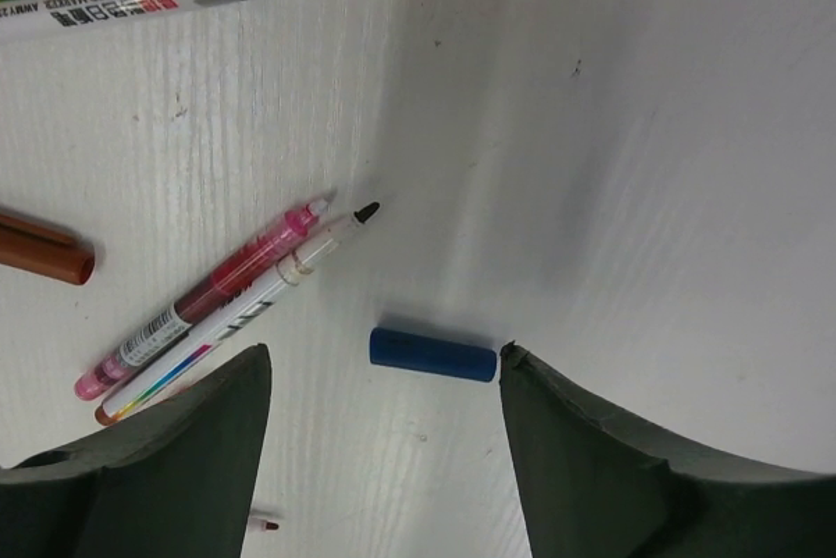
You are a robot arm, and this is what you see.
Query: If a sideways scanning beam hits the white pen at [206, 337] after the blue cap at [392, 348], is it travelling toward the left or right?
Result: left
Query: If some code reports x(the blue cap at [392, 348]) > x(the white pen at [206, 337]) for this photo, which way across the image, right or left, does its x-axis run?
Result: right
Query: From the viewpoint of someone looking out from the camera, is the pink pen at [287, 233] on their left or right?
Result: left
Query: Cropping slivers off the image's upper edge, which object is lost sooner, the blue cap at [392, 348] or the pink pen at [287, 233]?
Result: the pink pen
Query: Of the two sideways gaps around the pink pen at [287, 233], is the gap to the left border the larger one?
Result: no
